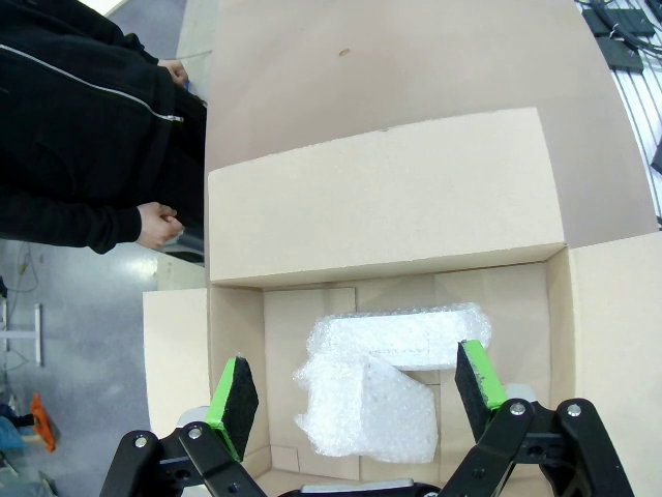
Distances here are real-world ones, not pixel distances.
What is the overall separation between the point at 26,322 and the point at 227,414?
3.373 m

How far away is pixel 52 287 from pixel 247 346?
8.609 ft

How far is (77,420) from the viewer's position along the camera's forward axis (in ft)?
6.392

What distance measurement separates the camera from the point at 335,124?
1.541 ft

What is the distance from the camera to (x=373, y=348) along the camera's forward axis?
0.335 m

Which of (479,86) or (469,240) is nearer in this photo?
(469,240)

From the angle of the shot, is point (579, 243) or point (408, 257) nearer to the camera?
point (408, 257)

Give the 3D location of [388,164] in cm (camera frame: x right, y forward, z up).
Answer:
(5.2, 32.1, 7.8)

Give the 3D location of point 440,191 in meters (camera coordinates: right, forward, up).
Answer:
(0.093, 0.302, 0.052)

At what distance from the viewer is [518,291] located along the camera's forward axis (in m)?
0.360

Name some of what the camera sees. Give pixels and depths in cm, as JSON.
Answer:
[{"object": "bundles", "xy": [367, 409], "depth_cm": 26.6}]

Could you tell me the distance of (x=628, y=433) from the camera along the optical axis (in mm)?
212

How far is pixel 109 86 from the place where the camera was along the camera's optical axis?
513 millimetres

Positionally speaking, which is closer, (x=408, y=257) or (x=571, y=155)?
(x=408, y=257)

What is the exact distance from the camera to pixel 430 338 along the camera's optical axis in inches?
12.48

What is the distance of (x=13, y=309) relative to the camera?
2466 mm

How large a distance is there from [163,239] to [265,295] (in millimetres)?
327

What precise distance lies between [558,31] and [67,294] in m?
2.770
